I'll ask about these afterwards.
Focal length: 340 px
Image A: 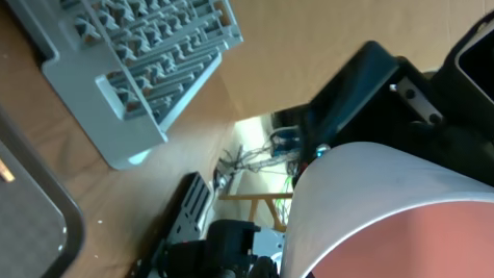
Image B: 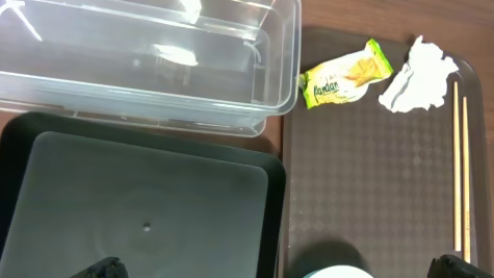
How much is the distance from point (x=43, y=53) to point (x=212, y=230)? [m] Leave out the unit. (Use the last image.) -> 0.261
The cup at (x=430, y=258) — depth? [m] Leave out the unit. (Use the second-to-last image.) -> 0.112
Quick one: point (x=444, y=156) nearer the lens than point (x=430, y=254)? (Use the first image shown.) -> no
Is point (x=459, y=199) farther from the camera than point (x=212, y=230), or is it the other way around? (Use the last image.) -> point (x=459, y=199)
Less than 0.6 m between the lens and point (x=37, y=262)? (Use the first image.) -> yes
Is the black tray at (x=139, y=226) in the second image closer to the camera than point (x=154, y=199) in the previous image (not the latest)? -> yes
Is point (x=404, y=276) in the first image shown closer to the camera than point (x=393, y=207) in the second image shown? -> yes
